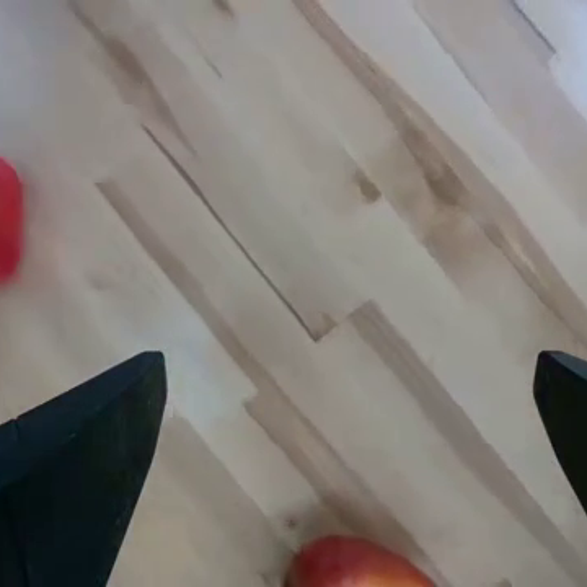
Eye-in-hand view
[INFO] forward gap from the gripper tips along the gripper's axis to the orange-red apple (inches): 4.5
[INFO] required vertical gripper shift to the orange-red apple, wrist frame (inches; use signs: + is down): 6.7
